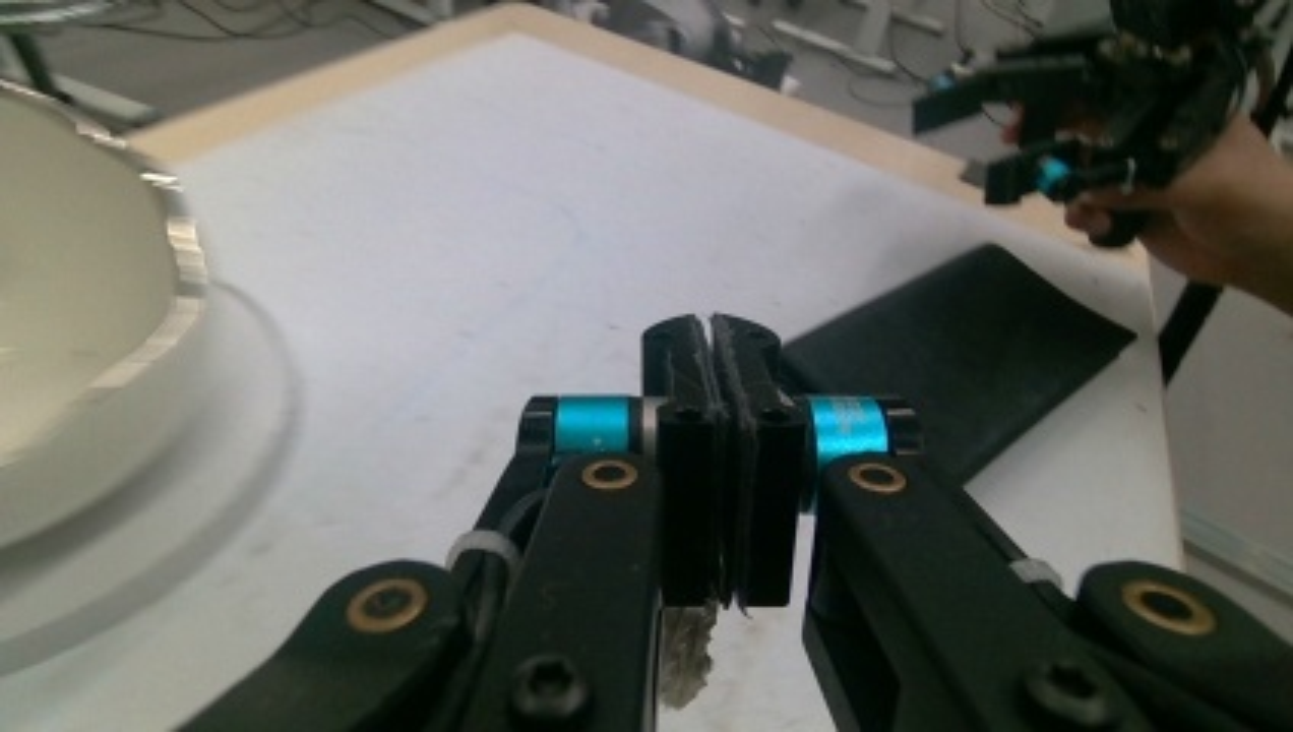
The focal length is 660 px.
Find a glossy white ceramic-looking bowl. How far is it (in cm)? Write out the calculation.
Location: (102, 251)
Opposite edges: (103, 132), (103, 498)
Apparent size = 498 - 132 = 366 px
Physical size ~ 10.9 cm
Distance from the camera = focal length * physical size / apparent size = 660 * 10.9 / 366 = 19.7 cm
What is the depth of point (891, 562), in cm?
6.1
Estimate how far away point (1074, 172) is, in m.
0.298
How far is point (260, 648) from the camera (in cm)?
19.0
